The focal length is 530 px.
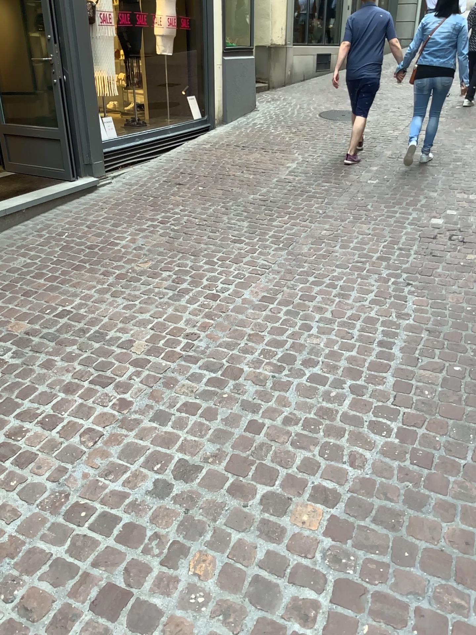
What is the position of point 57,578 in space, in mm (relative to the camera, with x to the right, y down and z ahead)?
(-569, 845, 1664)

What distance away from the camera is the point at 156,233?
4164mm

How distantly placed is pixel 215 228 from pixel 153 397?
209 cm

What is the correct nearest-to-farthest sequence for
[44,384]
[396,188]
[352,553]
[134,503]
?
1. [352,553]
2. [134,503]
3. [44,384]
4. [396,188]

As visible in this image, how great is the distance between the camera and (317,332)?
287cm

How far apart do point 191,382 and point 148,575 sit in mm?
1013

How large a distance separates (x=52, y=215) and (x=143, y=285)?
163cm

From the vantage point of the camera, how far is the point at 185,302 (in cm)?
320

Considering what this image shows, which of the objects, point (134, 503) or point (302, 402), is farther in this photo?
point (302, 402)

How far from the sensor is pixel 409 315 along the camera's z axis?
299 centimetres

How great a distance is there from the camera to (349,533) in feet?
5.81

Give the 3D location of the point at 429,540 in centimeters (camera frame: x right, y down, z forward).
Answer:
(63, 76, 173)

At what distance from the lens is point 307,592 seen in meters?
1.60

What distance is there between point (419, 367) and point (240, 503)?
1.18 metres

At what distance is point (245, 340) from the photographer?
2.83 m

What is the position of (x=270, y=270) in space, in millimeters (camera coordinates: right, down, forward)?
(225, -272, 3562)

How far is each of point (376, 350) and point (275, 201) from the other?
7.94ft

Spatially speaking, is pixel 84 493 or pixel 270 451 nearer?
pixel 84 493

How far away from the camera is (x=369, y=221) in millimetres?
4293

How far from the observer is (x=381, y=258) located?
12.1ft

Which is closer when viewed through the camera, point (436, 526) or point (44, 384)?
point (436, 526)

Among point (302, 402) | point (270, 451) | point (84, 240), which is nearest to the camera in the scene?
point (270, 451)

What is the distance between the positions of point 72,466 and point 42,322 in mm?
1201
